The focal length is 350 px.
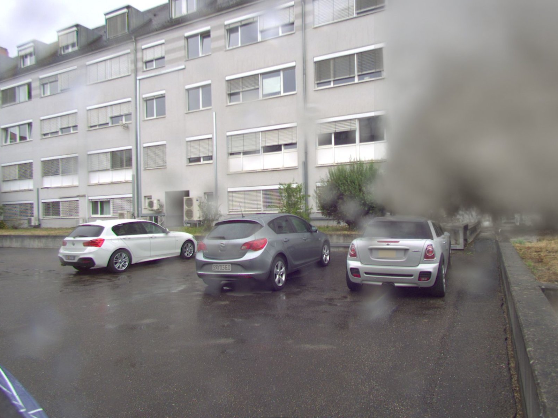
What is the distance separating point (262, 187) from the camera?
18.5m

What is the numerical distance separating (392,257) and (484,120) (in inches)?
450

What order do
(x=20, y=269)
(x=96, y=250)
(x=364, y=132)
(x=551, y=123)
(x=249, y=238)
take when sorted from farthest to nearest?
(x=364, y=132) → (x=551, y=123) → (x=20, y=269) → (x=96, y=250) → (x=249, y=238)

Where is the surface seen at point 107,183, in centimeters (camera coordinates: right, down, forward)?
(-1162, -168, 2374)

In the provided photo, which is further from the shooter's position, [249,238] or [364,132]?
[364,132]

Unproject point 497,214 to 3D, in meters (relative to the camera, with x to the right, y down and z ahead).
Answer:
(8.81, 0.19, 13.93)

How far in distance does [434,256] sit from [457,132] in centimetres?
1095

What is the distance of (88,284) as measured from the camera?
24155mm

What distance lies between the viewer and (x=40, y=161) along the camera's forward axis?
26.7m

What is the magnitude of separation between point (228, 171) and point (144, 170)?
20.4 feet

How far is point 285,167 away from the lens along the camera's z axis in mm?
18096

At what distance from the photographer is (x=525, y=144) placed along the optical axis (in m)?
13.6

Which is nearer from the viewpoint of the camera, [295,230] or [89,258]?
[295,230]

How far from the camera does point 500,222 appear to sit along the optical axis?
39.8ft

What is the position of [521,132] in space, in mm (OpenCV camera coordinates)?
(9570, -2916, 13601)

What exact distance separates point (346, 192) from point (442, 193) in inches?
232

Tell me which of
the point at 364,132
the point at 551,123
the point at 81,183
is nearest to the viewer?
the point at 551,123

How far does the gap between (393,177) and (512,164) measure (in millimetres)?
6110

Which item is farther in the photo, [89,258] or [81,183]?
[81,183]

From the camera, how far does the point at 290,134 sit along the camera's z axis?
17.9m

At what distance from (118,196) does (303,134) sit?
1343cm

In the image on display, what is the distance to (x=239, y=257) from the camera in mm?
6503

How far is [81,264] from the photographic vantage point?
910cm
